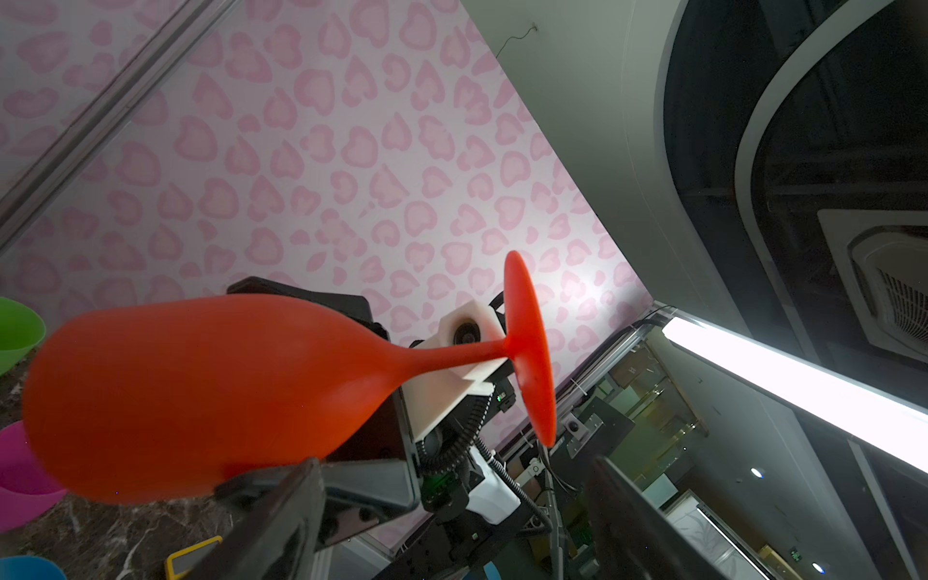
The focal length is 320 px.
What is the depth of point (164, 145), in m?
0.571
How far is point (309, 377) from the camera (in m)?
0.112
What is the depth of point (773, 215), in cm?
190.1
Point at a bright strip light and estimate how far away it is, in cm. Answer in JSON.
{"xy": [749, 359], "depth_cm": 58.7}
